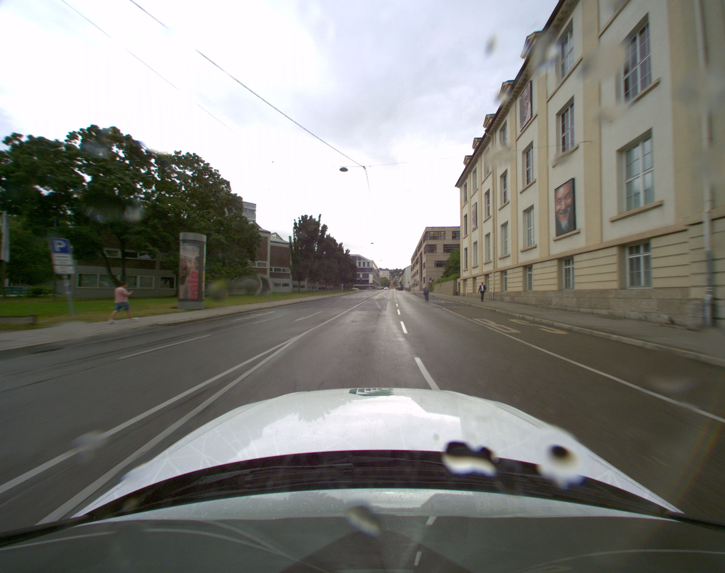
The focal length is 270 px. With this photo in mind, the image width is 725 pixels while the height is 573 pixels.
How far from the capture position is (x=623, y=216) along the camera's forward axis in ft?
39.6

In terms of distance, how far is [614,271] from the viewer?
1247 cm

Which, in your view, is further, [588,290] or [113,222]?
[113,222]

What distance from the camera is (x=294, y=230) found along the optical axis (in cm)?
4761

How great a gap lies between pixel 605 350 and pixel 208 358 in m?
9.30

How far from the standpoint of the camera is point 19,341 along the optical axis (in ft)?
24.7

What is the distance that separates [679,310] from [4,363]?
63.7 ft

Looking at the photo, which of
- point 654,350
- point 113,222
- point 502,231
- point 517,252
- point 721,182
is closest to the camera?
point 654,350

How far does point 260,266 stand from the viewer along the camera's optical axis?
42932mm

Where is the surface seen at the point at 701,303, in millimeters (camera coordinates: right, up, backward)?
(10266, -582, -8344)

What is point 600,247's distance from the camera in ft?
43.4

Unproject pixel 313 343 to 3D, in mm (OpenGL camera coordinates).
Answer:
(-1443, -1547, -7281)

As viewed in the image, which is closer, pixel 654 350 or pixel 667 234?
pixel 654 350

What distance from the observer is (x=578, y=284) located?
1488 cm

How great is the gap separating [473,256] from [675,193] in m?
25.5

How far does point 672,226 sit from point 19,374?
734 inches

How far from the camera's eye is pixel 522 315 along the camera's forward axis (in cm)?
1375

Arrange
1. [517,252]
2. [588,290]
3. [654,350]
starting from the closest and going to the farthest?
[654,350] < [588,290] < [517,252]

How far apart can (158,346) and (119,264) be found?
34.6 m

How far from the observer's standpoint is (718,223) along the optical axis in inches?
314

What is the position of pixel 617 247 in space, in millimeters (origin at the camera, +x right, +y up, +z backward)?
(11360, 1688, -12320)

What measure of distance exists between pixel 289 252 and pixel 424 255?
133ft

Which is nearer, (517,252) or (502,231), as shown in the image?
(517,252)
